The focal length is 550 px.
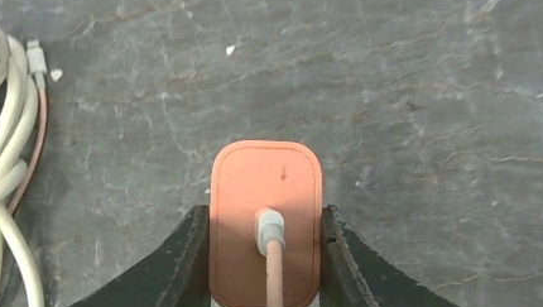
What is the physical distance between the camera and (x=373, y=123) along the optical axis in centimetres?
25.1

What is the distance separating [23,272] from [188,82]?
12.0 cm

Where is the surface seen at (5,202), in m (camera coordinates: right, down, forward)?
(-0.133, 0.025, 0.272)

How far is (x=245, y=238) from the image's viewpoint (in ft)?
0.436

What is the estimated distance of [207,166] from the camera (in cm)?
26.2

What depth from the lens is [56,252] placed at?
265mm

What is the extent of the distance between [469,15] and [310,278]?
179 millimetres

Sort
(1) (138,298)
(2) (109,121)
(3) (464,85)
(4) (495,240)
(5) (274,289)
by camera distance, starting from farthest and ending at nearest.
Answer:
(2) (109,121) > (3) (464,85) > (4) (495,240) > (5) (274,289) > (1) (138,298)

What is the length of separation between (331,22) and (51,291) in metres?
0.188

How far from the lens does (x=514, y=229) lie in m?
0.225

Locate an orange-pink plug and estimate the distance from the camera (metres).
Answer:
(250, 181), 0.136 metres

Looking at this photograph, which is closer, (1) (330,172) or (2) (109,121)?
(1) (330,172)

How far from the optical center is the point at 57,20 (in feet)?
1.005

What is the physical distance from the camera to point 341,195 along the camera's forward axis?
0.802 ft

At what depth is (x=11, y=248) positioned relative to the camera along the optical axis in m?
0.254

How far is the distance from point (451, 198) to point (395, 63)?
0.069 metres

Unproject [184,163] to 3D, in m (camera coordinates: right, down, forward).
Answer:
(-0.042, 0.005, 0.265)

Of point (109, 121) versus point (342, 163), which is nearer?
point (342, 163)
